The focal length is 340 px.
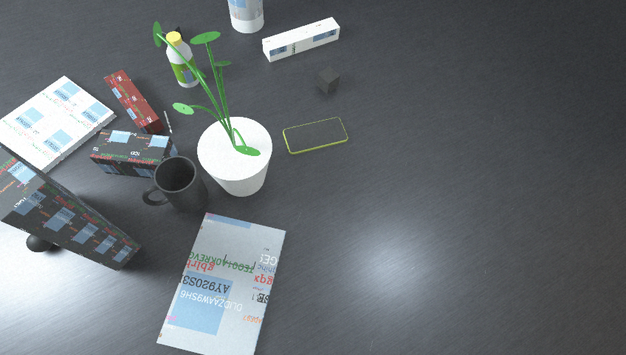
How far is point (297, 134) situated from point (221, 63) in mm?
366

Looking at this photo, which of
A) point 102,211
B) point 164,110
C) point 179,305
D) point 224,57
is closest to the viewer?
point 179,305

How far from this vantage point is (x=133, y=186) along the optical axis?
2.334 ft

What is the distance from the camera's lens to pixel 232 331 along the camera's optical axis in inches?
23.37

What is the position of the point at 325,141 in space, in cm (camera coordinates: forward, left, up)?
(78.1, -3.0, 8.2)

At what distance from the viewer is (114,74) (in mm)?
787

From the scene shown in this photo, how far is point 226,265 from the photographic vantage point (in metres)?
0.642

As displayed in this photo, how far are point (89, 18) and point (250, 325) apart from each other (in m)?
0.893

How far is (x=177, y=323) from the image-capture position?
593 mm

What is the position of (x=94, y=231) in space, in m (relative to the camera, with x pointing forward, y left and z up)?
(0.517, 0.330, -0.082)

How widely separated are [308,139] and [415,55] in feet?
1.337

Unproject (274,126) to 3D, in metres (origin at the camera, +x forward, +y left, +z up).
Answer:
(0.800, 0.091, 0.120)

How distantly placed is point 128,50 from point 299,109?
0.467 m

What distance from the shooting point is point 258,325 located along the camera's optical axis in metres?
0.601

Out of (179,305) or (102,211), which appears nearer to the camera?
(179,305)

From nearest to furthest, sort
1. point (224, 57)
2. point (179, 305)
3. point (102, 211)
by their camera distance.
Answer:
point (179, 305), point (102, 211), point (224, 57)

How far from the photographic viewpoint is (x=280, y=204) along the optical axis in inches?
28.18

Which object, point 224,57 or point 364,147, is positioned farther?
point 224,57

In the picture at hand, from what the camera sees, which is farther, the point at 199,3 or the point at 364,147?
the point at 199,3

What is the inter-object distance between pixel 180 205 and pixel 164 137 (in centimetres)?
14.4

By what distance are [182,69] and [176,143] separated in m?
0.171

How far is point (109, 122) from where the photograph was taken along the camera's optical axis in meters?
0.774

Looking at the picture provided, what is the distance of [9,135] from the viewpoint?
725 millimetres
